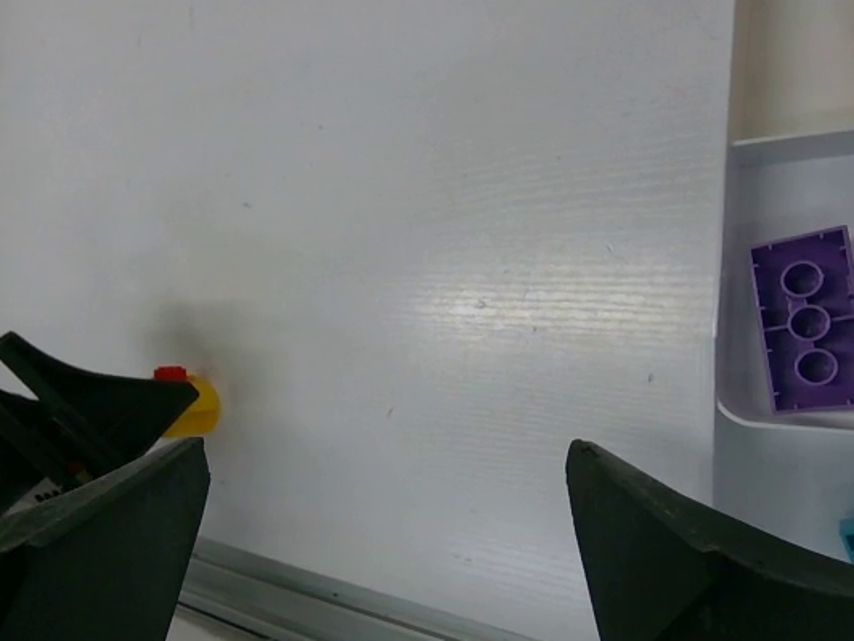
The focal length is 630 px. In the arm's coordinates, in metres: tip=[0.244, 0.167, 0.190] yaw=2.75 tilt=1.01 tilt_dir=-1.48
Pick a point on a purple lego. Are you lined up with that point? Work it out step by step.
Purple lego: pixel (806, 289)
Spot straight below the gripper: (623, 410)
Offset right in the image ~ 0.074 m
Offset up in the image ~ 0.049 m
Image right, in the arm's axes = (cos(yaw), sin(yaw)) = (cos(2.75), sin(2.75)) = (-0.924, 0.382)
Image up, in the arm's axes = (-sin(yaw), cos(yaw)) = (-0.382, -0.924)
Move = offset right * image right + offset up * image up = 0.074 * (-0.924, 0.382) + 0.049 * (-0.382, -0.924) = (-0.087, -0.017) m
Target = tip + move = (0.244, 0.167) + (-0.087, -0.017) = (0.157, 0.150) m
Distance to move = sqrt((-0.087)**2 + (-0.017)**2) = 0.089 m
Lined up (within 0.02 m)? 0.089 >= 0.02, so no
